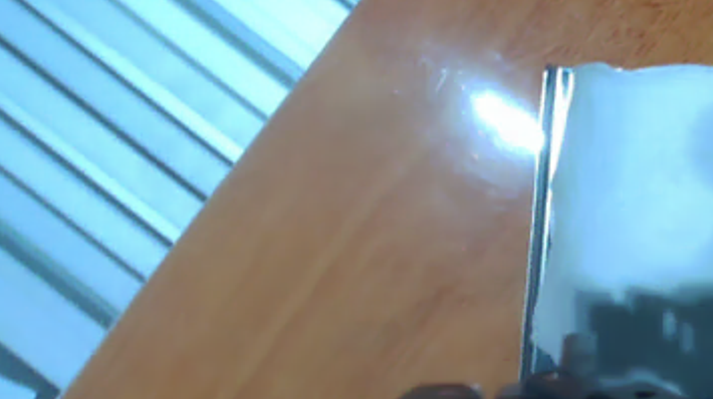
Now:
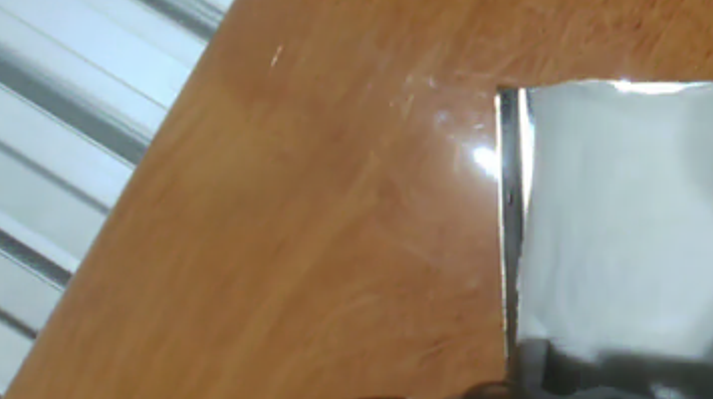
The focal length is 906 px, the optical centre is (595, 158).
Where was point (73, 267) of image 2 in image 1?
[235, 157]
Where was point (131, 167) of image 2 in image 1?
[287, 90]
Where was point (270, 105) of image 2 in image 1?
[386, 59]
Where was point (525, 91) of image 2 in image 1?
[562, 69]
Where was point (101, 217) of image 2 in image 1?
[260, 123]
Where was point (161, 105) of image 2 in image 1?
[313, 49]
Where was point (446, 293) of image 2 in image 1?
[492, 200]
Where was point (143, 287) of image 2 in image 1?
[286, 173]
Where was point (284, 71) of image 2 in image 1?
[398, 37]
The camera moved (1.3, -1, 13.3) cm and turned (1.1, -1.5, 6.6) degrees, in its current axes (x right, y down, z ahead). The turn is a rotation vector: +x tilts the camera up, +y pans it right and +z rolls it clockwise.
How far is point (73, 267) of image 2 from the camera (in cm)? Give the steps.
In image 1: (235, 157)
Lens distortion: small
Corrected for the turn = (235, 157) rotated by (-1.1, 1.5, -6.6) degrees = (265, 214)
Disparity in x = 265 - 73 = 192 px
Pixels from centre = 265 - 595 = -330 px
Depth = (focal length · move right - pixels from centre · move ahead) / disparity = (906 · 1.3 - (-330) · 13.3) / 192 = (1177.8 - (-4389)) / 192 = 5566.8 / 192 = 29.0 cm
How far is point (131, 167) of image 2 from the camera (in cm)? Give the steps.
In image 1: (287, 90)
Lens distortion: small
Corrected for the turn = (287, 90) rotated by (-1.1, 1.5, -6.6) degrees = (309, 142)
Disparity in x = 309 - 131 = 178 px
Pixels from centre = 309 - 595 = -286 px
Depth = (focal length · move right - pixels from centre · move ahead) / disparity = (906 · 1.3 - (-286) · 13.3) / 178 = (1177.8 - (-3803.8)) / 178 = 4981.6 / 178 = 28.0 cm
